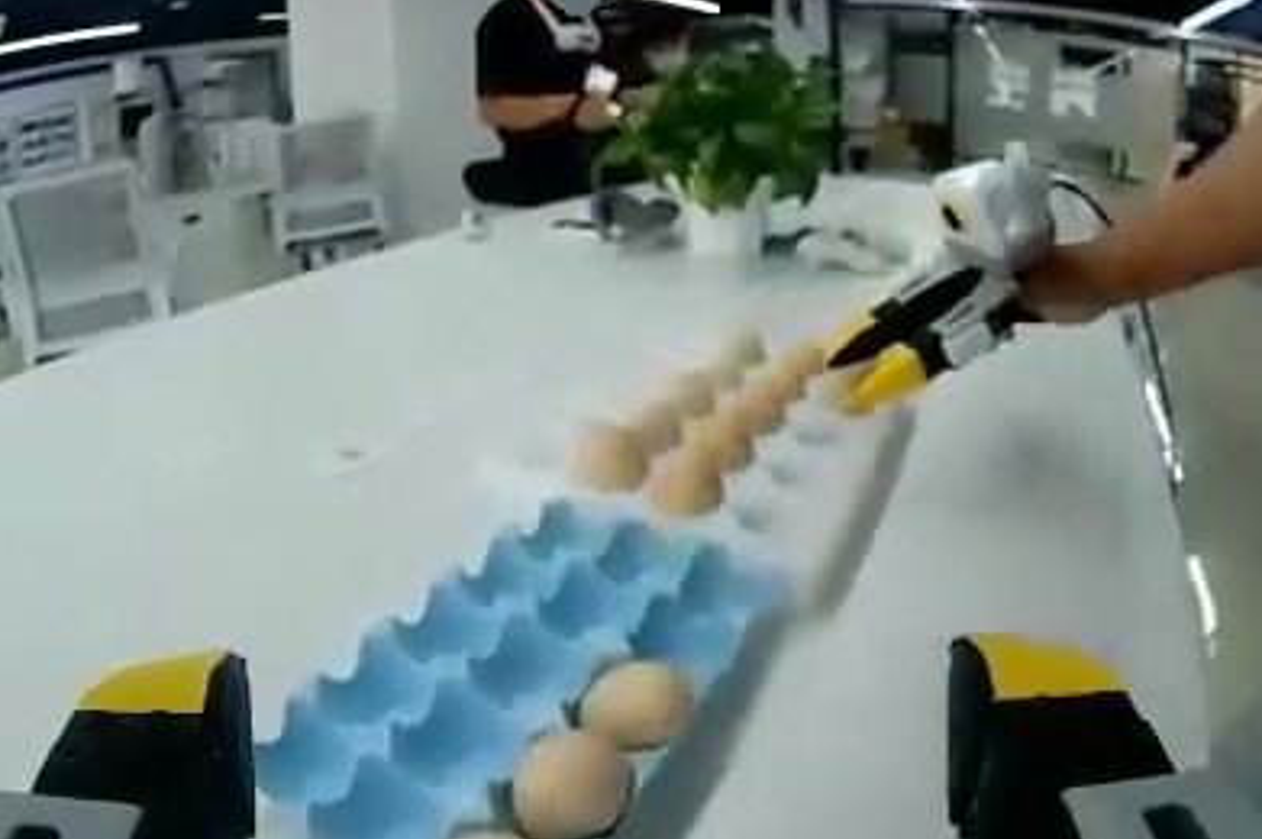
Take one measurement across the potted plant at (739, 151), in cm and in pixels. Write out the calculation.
Physical size ≈ 24.8 cm
Edges: (663, 83), (788, 195)
Size in the image = √((788 - 663)² + (195 - 83)²) = 168 px
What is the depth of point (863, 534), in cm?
38.5
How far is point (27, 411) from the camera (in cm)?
56.8
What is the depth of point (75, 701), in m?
0.244
